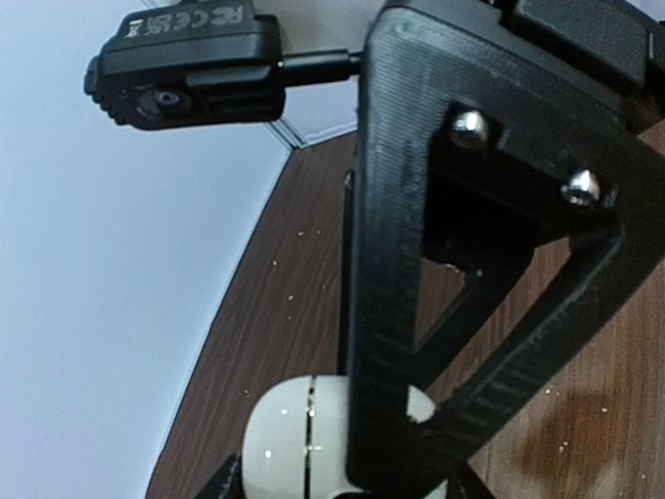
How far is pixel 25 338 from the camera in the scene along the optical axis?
0.440 meters

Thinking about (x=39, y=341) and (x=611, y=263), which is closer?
(x=611, y=263)

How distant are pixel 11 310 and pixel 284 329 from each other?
0.371 m

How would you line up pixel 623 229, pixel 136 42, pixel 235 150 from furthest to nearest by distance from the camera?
pixel 235 150
pixel 136 42
pixel 623 229

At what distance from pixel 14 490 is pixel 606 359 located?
2.269 ft

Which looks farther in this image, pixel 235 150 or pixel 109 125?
pixel 235 150

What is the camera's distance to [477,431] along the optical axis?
0.067 meters

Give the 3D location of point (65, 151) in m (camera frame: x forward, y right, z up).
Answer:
(0.509, -0.387, 0.144)

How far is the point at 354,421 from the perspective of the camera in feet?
0.223

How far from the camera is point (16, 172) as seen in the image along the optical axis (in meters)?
0.452

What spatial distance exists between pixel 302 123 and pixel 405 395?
31.17 inches

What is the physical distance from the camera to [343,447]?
0.240 ft

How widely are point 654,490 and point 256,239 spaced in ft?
2.087

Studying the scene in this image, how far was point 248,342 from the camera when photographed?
0.551m

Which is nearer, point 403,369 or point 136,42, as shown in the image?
point 403,369

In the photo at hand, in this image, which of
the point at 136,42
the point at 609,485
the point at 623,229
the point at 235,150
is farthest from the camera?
the point at 235,150

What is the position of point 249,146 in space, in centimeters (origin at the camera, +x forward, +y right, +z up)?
(77.7, -16.0, 19.8)

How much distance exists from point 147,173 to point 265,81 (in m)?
0.587

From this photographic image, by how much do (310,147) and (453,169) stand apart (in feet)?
2.395

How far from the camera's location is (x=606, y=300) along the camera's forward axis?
6.3cm

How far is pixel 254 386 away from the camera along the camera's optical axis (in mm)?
493

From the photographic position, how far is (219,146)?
28.56 inches

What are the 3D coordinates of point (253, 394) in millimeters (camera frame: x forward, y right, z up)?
(486, -98, -178)
